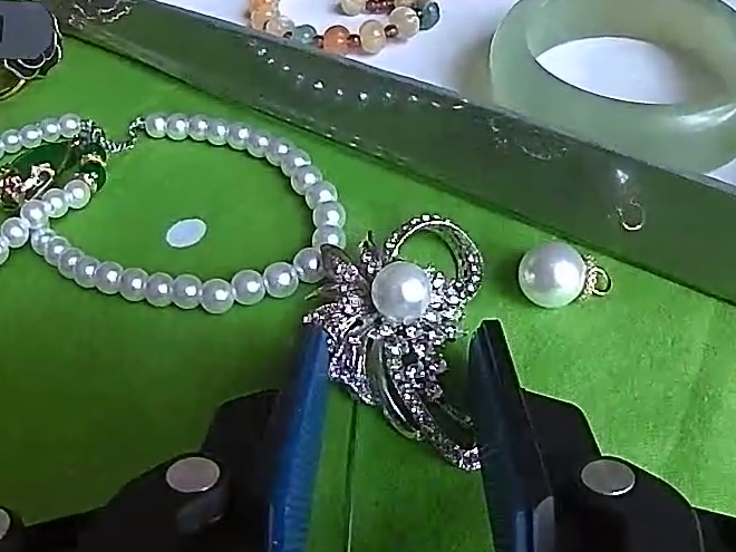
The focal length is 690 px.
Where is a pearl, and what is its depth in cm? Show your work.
Position in the image: (553, 276)
Opposite edges: (517, 274), (587, 274)
Size in the image = 587 − 517 = 70 px
Actual size ≈ 1.4 cm
Distance = focal length × actual size ÷ size in the image = 690 × 1.4 ÷ 70 = 13.8 cm
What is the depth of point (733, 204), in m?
0.116
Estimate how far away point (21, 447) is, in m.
0.123
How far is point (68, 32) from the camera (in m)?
0.251
